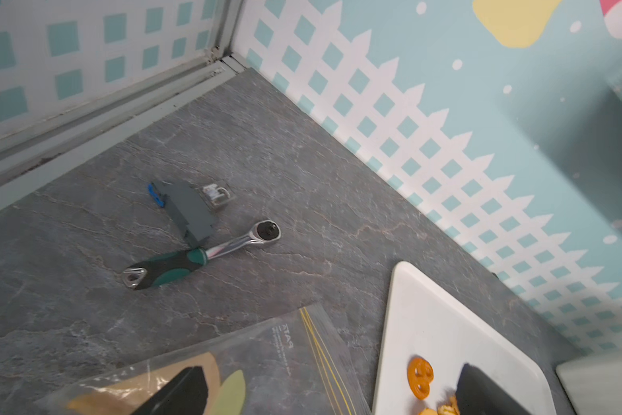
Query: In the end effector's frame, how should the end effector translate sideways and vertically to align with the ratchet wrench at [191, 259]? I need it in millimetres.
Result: left by 123 millimetres, down by 40 millimetres
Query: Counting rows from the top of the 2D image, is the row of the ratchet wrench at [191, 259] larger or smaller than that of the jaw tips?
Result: smaller
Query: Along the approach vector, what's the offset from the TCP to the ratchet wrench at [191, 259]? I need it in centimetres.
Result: 14 centimetres
